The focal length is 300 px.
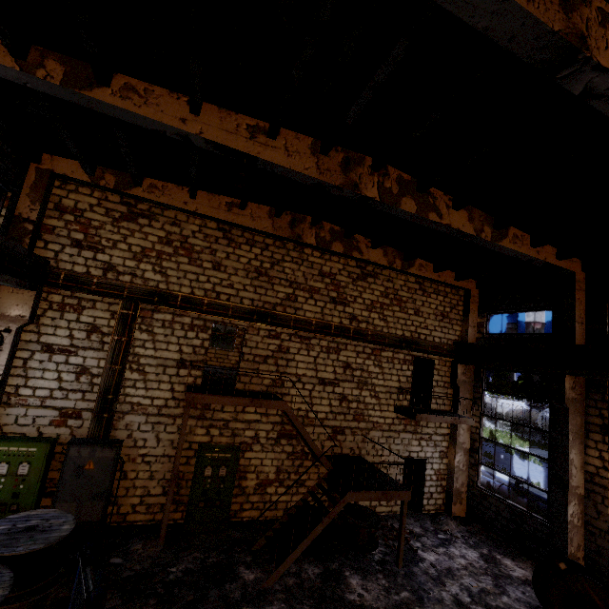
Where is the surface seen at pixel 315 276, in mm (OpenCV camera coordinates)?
(444, -1138, 12344)

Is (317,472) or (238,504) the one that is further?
(317,472)

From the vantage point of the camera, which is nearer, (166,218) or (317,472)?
(166,218)

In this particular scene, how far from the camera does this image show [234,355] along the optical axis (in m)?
20.0

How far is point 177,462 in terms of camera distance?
28.7ft

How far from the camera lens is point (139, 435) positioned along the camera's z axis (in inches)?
380

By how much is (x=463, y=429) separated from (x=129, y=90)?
1650 centimetres

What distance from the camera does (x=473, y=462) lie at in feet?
44.2

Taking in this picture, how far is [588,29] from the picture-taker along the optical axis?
393cm

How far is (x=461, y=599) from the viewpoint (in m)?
8.34

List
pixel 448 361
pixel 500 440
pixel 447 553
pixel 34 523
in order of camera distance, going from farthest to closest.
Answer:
pixel 500 440 → pixel 448 361 → pixel 447 553 → pixel 34 523

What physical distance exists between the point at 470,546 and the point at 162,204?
16288mm

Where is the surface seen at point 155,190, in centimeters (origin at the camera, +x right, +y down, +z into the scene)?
(-496, -379, 1015)

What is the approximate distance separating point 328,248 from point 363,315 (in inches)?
125

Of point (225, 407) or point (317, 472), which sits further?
point (317, 472)

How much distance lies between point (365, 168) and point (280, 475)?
10.5 metres

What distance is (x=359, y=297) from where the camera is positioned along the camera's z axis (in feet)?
42.5

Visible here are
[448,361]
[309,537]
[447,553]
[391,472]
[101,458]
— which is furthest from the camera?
[448,361]

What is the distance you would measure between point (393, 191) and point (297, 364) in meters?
6.94

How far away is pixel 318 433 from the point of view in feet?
38.5

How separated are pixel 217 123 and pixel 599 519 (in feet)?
50.7

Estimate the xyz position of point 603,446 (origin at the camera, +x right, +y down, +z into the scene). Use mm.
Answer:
(9398, 4467, 9562)

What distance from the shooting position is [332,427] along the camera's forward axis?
12.0 metres
